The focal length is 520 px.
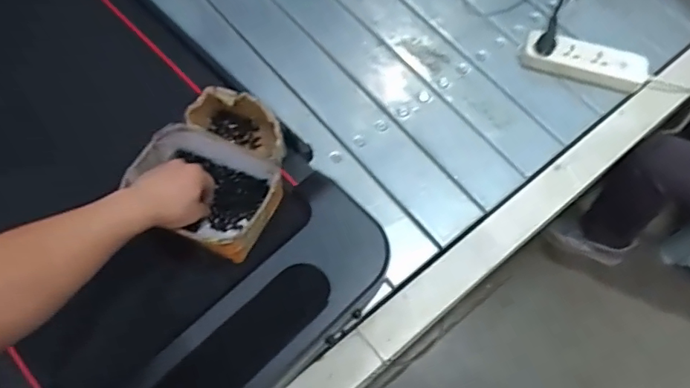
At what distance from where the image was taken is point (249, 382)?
0.628 meters

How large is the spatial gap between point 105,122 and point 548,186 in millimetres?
878

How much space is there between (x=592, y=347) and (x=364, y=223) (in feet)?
4.068

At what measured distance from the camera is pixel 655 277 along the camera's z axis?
5.585 ft

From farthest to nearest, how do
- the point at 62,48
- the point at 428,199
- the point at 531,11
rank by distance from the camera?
the point at 531,11 > the point at 62,48 > the point at 428,199

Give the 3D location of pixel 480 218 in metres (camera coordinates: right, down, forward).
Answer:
(0.223, 0.041, 0.862)

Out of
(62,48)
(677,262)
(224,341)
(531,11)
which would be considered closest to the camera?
(224,341)

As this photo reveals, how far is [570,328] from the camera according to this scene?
1.627 m

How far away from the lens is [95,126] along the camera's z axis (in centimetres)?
110.4

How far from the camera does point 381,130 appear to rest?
36.17 inches

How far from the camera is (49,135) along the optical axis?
113.7 centimetres

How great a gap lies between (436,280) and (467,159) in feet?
0.737

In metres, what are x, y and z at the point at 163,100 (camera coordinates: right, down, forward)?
(-0.340, -0.175, 0.980)

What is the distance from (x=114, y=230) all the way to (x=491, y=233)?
1.851ft

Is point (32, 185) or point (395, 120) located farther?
point (32, 185)

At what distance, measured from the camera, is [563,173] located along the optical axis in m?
0.890

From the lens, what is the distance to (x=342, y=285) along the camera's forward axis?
680 mm

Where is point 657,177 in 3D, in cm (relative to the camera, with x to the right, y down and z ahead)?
(72.7, -3.9, 121.6)

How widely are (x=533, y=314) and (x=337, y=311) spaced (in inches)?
44.70

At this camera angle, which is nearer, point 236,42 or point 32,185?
point 236,42

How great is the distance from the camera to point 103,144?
1.129 metres

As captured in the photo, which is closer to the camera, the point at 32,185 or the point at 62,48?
the point at 62,48

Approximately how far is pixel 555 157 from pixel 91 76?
0.896m
